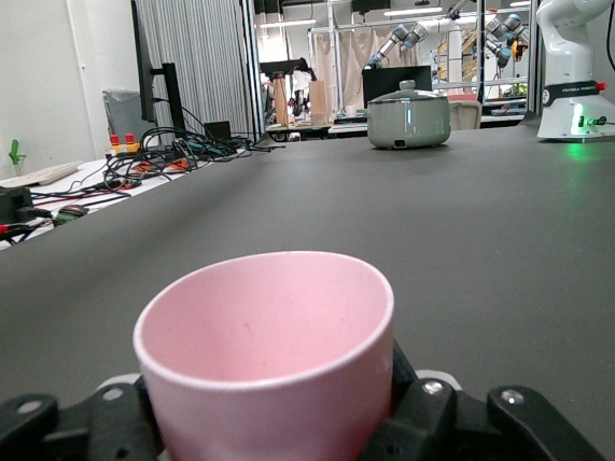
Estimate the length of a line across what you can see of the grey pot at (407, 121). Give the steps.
True size ≈ 23.4 cm
Edge pixels: (368, 115), (449, 112)
Size in the image = √((449 − 368)² + (115 − 112)²) = 81 px
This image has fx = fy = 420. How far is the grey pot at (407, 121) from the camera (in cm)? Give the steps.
Depth = focal length × true size / size in the image = 420 × 23.4 / 81 = 121.3 cm
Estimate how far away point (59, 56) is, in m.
2.460
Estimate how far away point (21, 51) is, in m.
2.476
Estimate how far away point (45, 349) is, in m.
0.259
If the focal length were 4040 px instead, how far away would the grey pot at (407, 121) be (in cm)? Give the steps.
Depth = focal length × true size / size in the image = 4040 × 23.4 / 81 = 1167.1 cm
